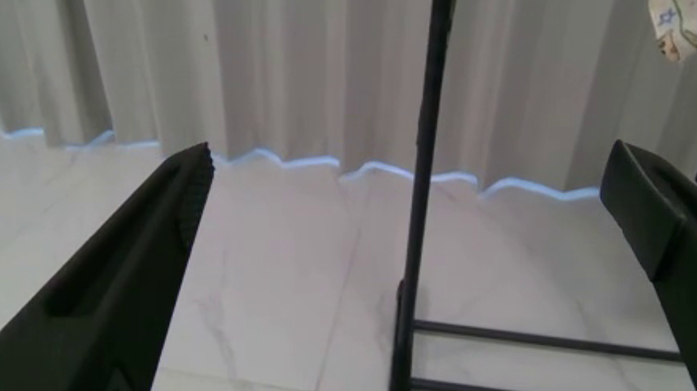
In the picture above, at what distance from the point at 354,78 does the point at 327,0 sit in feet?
0.645

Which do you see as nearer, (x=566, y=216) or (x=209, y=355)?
(x=209, y=355)

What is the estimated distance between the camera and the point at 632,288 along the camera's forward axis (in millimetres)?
1162

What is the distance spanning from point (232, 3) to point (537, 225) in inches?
36.86

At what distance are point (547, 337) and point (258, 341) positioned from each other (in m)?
0.578

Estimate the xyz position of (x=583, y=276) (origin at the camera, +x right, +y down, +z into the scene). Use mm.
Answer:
(548, 188, 1189)

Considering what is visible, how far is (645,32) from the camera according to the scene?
3.640 ft

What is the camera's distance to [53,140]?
60.00 inches

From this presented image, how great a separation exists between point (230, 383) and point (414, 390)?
1.085 feet

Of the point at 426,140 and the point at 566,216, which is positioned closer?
the point at 426,140

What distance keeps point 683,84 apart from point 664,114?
0.279ft

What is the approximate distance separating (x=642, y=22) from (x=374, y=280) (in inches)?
32.51

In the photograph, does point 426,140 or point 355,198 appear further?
point 355,198

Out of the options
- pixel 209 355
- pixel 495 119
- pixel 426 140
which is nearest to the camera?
pixel 426 140

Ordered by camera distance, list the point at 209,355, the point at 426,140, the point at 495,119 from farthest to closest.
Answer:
the point at 495,119 → the point at 209,355 → the point at 426,140

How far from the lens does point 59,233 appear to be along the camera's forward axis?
1.227 metres

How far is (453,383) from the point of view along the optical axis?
954mm

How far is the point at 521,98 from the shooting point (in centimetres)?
125.9

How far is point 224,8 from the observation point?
1.212 m

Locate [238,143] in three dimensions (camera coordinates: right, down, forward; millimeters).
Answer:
(-301, -144, 1427)

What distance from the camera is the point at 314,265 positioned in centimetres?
118.3

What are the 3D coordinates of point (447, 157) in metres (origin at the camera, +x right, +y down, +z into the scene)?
(0.271, -0.104, 1.400)

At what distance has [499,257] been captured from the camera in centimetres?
123.1
